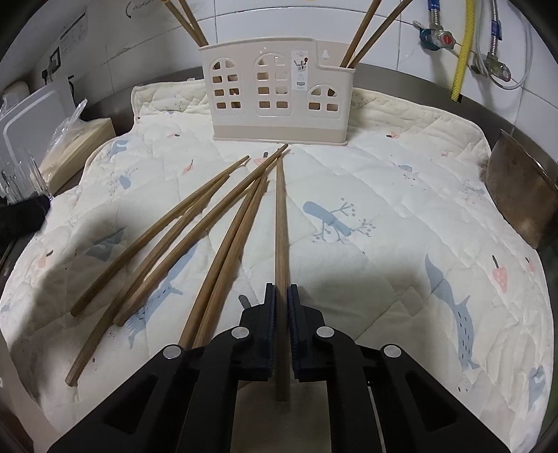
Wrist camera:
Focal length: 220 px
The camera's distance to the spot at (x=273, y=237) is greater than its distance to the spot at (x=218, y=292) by 4 cm.
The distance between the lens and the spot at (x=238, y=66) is 21 cm.
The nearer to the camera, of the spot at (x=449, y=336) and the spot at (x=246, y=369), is the spot at (x=246, y=369).
